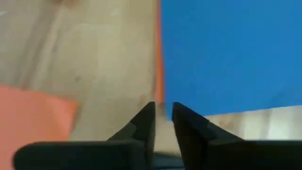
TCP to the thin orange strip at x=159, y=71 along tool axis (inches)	2.2
